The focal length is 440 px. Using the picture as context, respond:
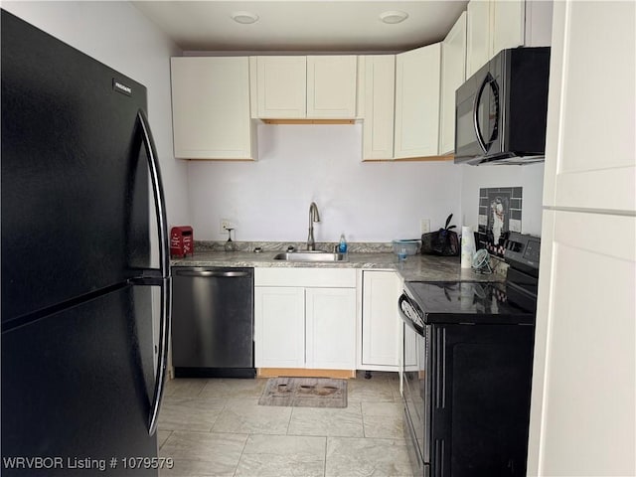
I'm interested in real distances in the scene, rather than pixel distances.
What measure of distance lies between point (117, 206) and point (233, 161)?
248 centimetres

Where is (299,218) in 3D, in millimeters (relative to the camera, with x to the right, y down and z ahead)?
(-146, -162, 3477)

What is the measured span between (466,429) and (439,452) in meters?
0.13

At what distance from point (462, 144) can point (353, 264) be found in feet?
3.80

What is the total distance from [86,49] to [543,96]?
2016 mm

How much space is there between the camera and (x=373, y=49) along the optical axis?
3.27m

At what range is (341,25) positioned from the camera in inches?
111

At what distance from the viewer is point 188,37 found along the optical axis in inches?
122

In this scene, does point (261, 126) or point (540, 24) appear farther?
point (261, 126)

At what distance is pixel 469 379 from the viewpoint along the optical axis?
1.63 m

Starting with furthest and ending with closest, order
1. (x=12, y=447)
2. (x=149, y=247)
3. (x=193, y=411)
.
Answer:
(x=193, y=411), (x=149, y=247), (x=12, y=447)

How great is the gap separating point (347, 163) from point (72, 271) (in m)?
2.72

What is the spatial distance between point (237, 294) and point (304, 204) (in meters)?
0.93

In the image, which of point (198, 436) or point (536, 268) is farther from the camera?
point (198, 436)

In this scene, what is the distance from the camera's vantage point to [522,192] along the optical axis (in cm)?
223

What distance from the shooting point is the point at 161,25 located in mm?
2865

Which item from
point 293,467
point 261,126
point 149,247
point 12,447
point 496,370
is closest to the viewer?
point 12,447

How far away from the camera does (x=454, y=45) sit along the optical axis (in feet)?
8.36

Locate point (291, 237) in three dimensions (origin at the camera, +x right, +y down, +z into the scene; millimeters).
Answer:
(-210, -12, 3490)

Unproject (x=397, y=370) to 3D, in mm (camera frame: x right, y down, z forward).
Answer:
(541, 891, 2965)

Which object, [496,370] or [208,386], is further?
[208,386]

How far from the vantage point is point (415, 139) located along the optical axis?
9.65ft

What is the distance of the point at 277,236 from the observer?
3.49 m
